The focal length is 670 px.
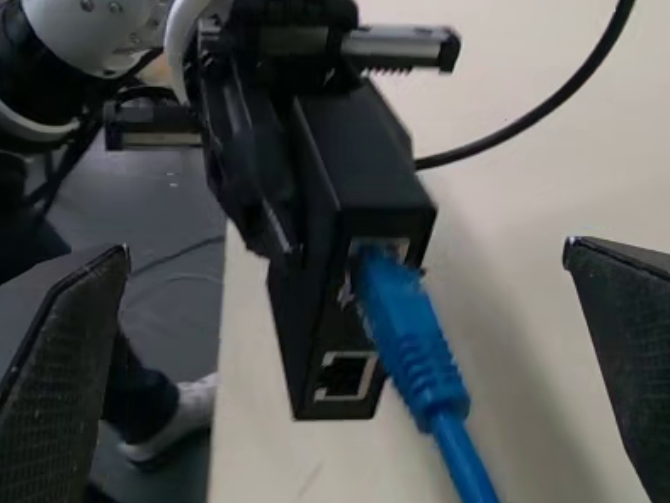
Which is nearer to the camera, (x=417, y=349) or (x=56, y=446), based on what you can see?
(x=56, y=446)

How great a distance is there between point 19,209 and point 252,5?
9.12 inches

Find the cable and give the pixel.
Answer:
[427,364]

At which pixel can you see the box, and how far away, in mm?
(340, 220), 117 mm

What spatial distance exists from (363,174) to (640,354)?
2.22 inches

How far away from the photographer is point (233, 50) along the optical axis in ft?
0.546

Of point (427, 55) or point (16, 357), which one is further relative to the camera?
point (427, 55)

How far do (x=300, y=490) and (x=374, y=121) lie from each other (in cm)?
16.8

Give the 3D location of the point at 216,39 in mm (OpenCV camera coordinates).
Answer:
(-30, -55, 168)

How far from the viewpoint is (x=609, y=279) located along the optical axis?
0.317 ft

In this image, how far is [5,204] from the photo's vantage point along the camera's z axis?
12.84 inches

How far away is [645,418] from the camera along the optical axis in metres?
0.087

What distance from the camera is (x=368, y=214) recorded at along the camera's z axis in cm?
11.7

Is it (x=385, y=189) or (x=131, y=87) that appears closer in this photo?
(x=385, y=189)

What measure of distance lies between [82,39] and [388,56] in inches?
5.88

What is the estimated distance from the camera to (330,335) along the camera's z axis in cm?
13.5

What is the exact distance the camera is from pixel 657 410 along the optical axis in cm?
8.4

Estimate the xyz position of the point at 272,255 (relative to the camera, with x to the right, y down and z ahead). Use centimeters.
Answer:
(-1.3, 0.1, 14.0)

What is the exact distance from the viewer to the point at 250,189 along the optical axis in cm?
13.8
